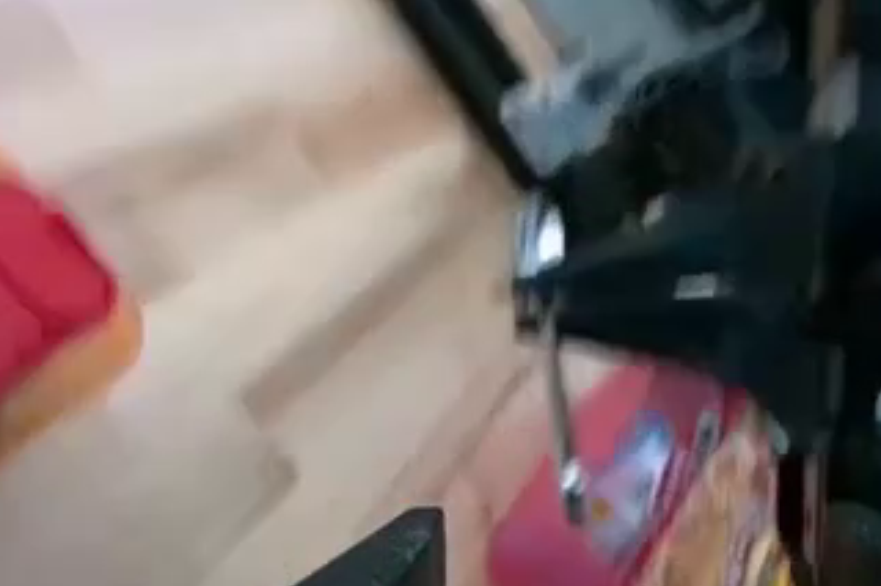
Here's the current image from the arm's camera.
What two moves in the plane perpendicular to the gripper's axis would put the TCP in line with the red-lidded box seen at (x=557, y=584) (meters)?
Go 0.010 m to the left and 0.167 m down.
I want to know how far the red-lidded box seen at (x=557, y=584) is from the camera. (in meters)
That's 0.404 m.
